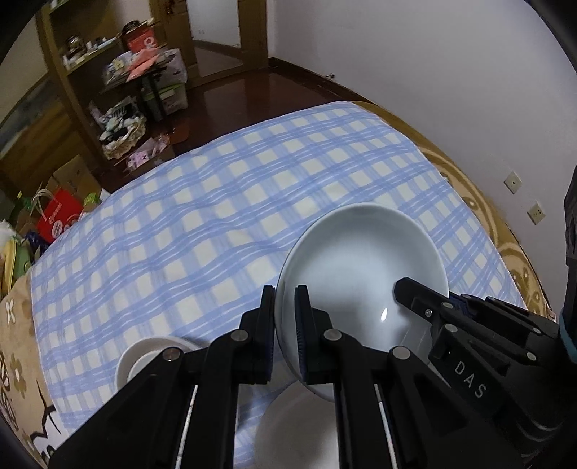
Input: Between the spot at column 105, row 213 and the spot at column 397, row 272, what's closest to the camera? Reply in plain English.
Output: the spot at column 397, row 272
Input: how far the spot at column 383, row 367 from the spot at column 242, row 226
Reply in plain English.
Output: Just about 25.8 cm.
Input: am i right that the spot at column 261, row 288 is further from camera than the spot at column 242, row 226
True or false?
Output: False.
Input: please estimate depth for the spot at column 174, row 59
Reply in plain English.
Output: Depth: 87.6 cm.
